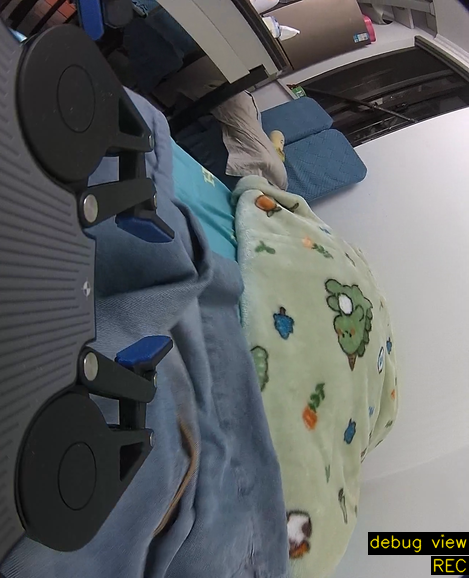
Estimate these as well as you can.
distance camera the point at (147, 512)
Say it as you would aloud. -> one hundred twenty-six millimetres
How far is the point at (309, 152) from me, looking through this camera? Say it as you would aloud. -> one thousand one hundred twenty-eight millimetres
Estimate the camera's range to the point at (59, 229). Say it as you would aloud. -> forty-six millimetres
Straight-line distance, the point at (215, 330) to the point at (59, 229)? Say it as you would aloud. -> three hundred three millimetres
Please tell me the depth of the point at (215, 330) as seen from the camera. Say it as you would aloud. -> three hundred forty-two millimetres
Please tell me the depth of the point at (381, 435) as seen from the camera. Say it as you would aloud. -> seven hundred thirty-three millimetres
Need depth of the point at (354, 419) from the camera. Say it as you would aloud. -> four hundred seventy-four millimetres
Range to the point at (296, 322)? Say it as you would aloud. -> four hundred sixty-two millimetres
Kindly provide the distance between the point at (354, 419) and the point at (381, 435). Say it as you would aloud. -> four hundred thirty-eight millimetres
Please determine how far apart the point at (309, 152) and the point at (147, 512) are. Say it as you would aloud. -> one thousand three hundred forty-eight millimetres
